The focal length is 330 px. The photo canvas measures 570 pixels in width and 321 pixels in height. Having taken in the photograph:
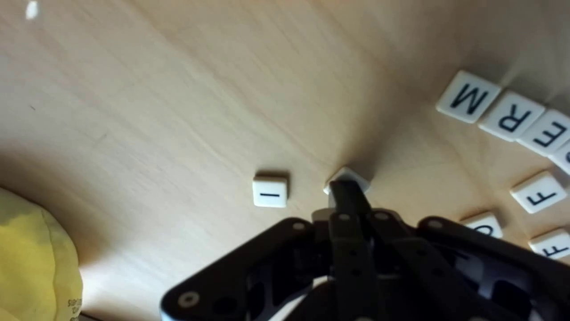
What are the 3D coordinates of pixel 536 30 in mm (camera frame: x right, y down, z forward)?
(93, -50, 122)

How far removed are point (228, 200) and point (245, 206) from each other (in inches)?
0.40

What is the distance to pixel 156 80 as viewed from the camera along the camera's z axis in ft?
0.492

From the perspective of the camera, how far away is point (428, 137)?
0.152m

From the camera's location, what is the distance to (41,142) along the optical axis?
17.9 cm

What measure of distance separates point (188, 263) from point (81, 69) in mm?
139

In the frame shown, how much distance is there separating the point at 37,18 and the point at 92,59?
2.5 centimetres

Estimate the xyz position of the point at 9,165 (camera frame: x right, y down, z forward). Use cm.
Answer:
(-16.3, 0.1, 19.2)

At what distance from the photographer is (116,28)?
5.45 inches

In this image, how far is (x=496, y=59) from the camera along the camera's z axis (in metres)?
0.130

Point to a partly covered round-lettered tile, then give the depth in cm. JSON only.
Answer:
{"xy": [486, 225], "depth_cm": 17.4}

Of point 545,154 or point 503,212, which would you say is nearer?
point 545,154

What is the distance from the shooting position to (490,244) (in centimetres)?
10.8

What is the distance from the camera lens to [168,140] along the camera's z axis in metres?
0.169

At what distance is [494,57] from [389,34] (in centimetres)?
4.3

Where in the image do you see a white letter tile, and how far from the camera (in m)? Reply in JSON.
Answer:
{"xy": [345, 172], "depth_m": 0.164}

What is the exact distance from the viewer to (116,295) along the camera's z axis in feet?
0.866

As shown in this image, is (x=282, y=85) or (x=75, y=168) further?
(x=75, y=168)

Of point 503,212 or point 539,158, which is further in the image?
point 503,212
